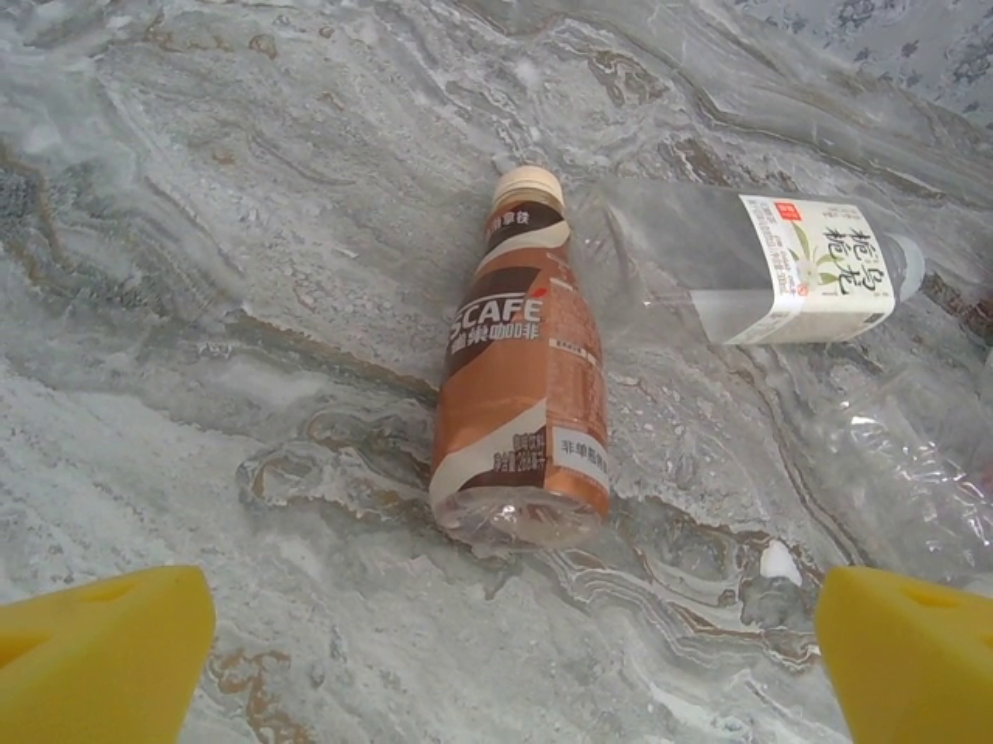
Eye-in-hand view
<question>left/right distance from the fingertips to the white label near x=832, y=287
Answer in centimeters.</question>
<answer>right 14.8</answer>
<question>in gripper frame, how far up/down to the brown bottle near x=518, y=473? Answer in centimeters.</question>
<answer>down 3.3</answer>
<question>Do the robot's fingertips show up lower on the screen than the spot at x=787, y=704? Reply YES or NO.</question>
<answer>NO</answer>
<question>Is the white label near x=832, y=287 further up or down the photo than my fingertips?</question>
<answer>up</answer>
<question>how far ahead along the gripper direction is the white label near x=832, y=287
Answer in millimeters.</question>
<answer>202</answer>
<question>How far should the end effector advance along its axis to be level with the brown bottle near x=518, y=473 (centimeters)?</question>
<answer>8.1</answer>
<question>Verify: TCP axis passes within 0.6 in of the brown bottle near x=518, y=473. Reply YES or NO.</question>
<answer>NO</answer>
